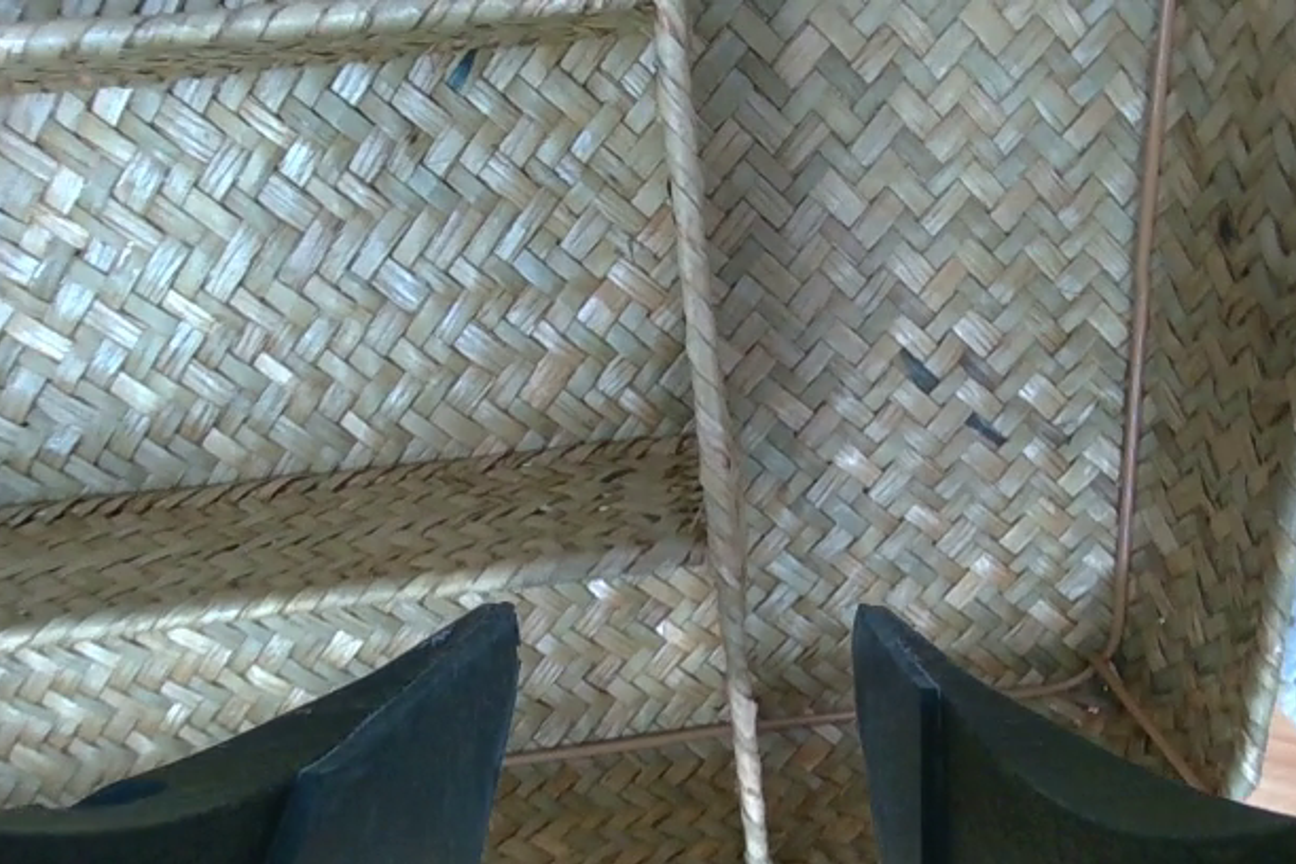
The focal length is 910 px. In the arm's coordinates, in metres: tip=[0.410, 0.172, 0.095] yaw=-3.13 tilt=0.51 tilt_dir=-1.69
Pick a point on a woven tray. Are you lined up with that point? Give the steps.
Woven tray: pixel (306, 369)
Where the gripper would land: (670, 485)
Offset right in the picture ≈ -0.078 m
Offset up in the picture ≈ 0.029 m
Picture right, in the arm's axes = (cos(yaw), sin(yaw)) = (cos(-3.13), sin(-3.13)) = (-1.000, -0.012)
Picture up, in the arm's axes = (-sin(yaw), cos(yaw)) = (0.012, -1.000)
Move = offset right × picture right + offset up × picture up = -0.078 × (-1.000, -0.012) + 0.029 × (0.012, -1.000) = (0.078, -0.028) m
Target = tip + move = (0.410, 0.172) + (0.078, -0.028) = (0.488, 0.144) m
Distance to move = √(0.078² + (-0.028)²) = 0.083 m
Lined up (within 0.02 m)? 0.083 ≥ 0.02, so no
